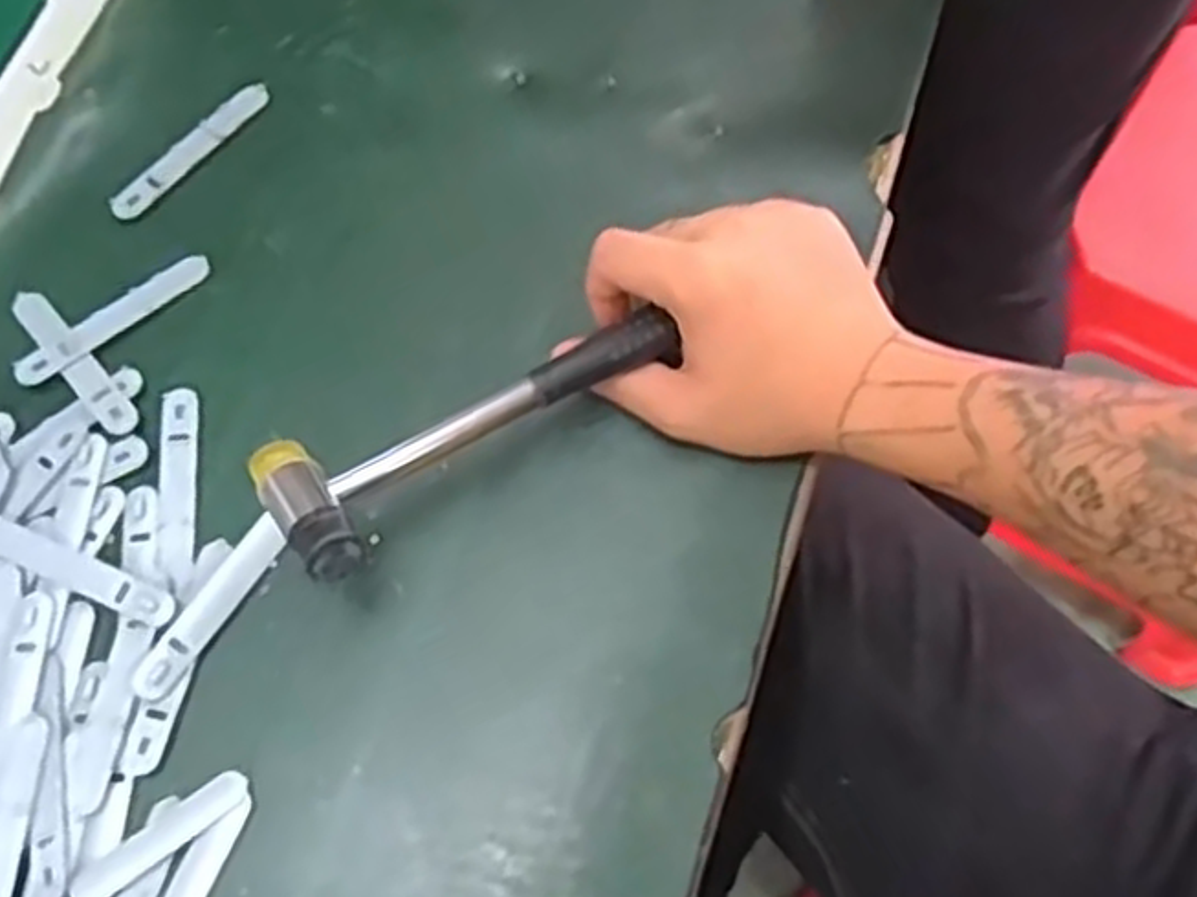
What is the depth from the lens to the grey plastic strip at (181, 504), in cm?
48.7
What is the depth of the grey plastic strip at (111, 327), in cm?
52.1
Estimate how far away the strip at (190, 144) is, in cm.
55.7
